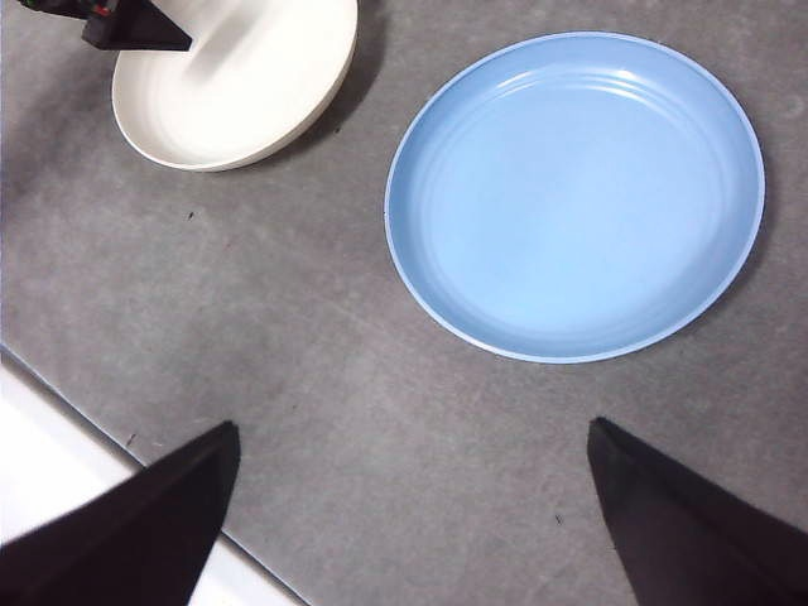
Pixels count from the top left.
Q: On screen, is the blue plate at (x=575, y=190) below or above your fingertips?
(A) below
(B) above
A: B
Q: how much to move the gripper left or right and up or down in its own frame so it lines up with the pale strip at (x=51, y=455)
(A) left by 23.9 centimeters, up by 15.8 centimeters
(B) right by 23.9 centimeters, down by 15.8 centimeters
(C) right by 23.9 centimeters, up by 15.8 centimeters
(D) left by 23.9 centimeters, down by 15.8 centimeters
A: D
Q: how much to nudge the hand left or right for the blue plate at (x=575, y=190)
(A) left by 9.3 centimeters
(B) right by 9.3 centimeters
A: B
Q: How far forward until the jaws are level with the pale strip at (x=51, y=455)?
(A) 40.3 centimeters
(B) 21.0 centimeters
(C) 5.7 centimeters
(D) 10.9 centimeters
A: B
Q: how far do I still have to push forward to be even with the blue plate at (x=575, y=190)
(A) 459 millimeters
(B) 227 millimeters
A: B
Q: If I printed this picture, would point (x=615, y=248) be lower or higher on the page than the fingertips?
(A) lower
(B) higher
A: B
